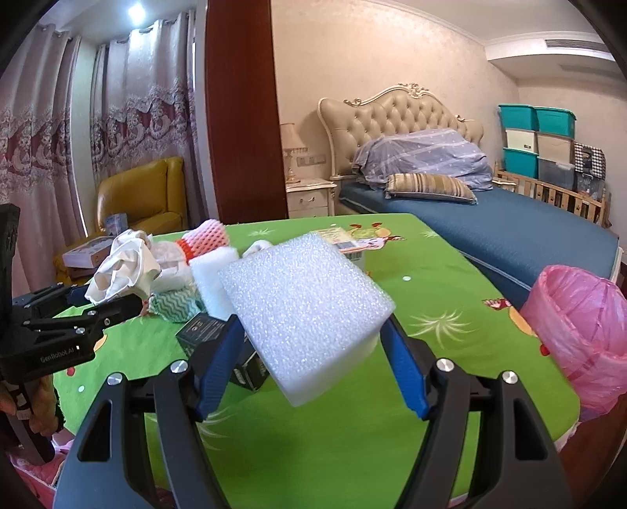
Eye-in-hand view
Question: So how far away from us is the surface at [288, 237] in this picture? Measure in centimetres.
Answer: 50.5

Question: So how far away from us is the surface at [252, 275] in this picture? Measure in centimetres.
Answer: 11.4

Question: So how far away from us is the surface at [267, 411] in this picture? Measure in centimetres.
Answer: 16.2

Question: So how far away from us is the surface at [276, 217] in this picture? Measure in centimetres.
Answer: 93.1

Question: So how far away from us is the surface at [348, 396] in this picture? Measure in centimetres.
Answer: 17.1

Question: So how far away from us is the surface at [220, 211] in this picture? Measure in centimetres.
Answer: 87.0

